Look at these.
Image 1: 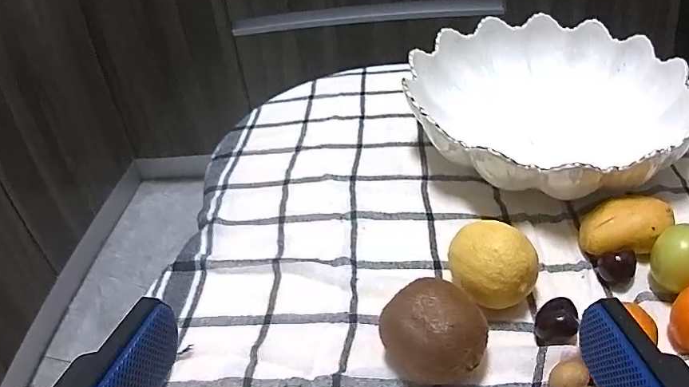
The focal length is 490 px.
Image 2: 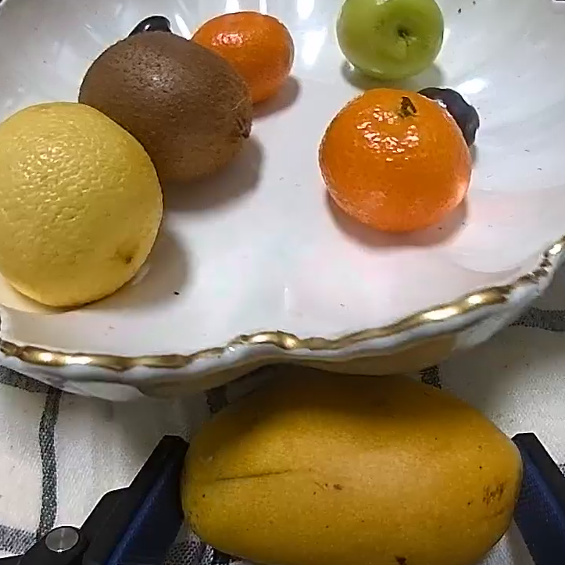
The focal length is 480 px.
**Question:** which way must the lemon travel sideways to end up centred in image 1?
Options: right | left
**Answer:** left

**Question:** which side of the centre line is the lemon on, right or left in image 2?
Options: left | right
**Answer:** left

